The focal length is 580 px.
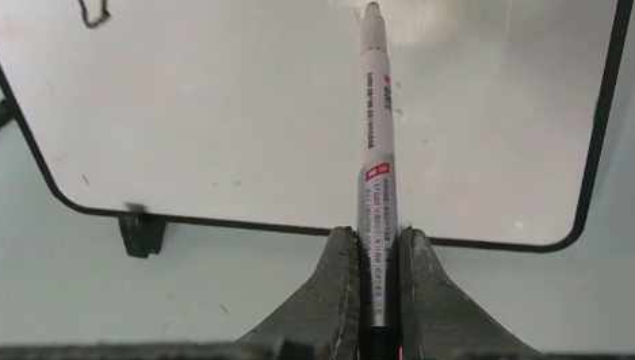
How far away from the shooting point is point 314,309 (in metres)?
0.090

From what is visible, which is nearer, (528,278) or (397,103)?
(397,103)

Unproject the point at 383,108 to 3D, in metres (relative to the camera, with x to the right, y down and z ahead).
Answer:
(0.018, -0.019, 0.157)

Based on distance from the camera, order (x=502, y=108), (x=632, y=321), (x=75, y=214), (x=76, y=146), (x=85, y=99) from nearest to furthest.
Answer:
(x=502, y=108), (x=632, y=321), (x=85, y=99), (x=76, y=146), (x=75, y=214)

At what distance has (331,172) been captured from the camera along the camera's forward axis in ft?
0.990

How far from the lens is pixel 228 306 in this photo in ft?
1.138

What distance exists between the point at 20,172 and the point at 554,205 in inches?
13.35

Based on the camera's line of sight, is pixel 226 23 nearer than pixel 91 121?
Yes

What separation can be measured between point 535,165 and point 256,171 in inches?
5.63

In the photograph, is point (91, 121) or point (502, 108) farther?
point (91, 121)

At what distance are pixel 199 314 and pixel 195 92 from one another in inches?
5.30

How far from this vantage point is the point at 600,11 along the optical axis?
21.9 centimetres

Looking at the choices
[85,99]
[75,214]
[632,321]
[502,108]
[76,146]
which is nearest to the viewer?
[502,108]

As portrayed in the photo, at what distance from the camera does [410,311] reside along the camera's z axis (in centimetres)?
8.8

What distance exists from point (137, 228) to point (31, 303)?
0.309ft

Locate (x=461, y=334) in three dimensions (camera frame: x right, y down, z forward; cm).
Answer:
(2.0, 2.1, 7.8)

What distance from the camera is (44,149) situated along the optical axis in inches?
13.47

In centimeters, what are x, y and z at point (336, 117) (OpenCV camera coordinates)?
(1.0, -3.0, 28.0)

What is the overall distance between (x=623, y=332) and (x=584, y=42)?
15.5cm

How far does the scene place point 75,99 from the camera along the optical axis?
315 millimetres

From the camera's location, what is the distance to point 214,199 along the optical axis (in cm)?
33.4

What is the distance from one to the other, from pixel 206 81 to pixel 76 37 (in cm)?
6.5

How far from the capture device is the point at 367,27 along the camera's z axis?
18.5 cm
